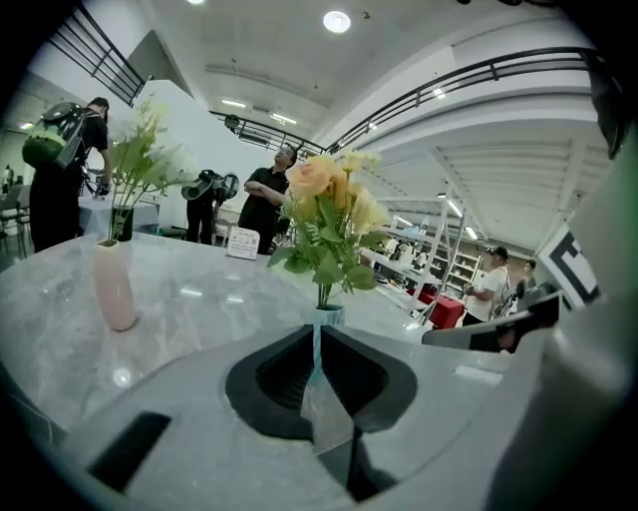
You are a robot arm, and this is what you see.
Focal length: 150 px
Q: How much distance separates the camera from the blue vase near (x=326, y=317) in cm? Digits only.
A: 16
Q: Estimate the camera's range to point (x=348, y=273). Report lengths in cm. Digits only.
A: 17
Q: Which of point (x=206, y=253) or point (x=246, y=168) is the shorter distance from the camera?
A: point (x=206, y=253)
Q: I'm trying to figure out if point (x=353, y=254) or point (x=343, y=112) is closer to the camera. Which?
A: point (x=353, y=254)
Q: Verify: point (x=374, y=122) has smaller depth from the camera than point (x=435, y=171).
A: no
